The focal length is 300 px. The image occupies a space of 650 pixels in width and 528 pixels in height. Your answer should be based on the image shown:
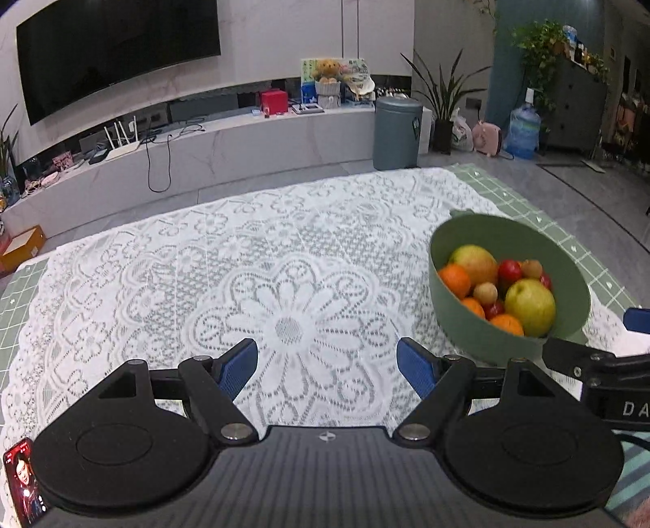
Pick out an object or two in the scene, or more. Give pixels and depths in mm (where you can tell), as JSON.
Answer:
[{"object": "bare lace tablecloth", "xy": [203, 264]}, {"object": "green bowl", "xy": [569, 284], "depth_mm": 273}]

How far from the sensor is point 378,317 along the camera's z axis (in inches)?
13.04

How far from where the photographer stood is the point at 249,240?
1.443 ft

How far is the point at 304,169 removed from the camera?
160.6 centimetres

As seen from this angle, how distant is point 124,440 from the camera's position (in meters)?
0.05

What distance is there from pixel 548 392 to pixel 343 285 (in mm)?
308

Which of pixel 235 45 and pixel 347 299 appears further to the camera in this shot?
pixel 235 45

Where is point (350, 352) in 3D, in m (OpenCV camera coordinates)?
(0.024, 0.081, 0.298)

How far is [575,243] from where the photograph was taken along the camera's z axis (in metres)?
0.42

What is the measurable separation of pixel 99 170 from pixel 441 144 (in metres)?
2.06

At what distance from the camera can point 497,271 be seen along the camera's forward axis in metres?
0.31

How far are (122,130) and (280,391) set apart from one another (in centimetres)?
170.6

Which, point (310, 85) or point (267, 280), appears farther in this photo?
point (310, 85)

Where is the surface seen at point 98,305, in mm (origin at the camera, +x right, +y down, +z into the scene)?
(-328, 49, 345)

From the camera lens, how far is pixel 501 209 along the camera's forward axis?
1.672 feet

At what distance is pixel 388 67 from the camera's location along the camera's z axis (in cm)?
156.9

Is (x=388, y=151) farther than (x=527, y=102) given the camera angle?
No

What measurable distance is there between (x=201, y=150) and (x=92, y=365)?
1342 mm
